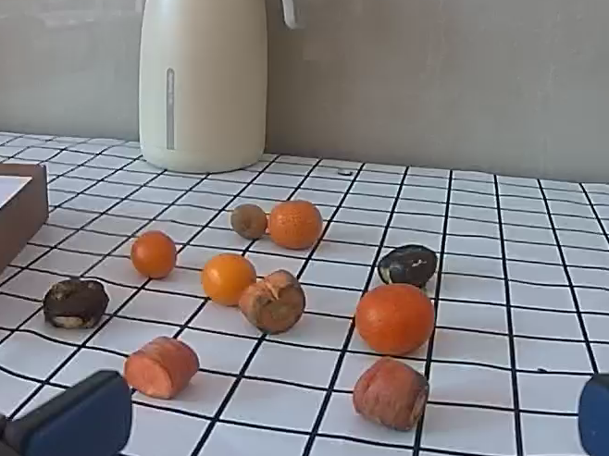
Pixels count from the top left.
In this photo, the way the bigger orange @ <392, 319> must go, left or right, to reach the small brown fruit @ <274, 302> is left.
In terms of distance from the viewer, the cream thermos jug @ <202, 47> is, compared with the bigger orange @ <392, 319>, farther.
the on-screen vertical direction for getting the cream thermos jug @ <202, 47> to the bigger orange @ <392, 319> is down
